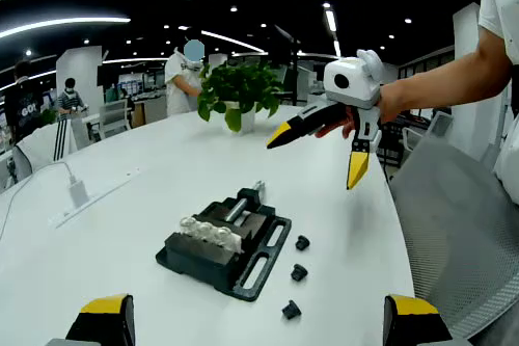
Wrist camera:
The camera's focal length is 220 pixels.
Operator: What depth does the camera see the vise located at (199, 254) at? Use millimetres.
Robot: 209
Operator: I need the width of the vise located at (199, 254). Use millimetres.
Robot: 110
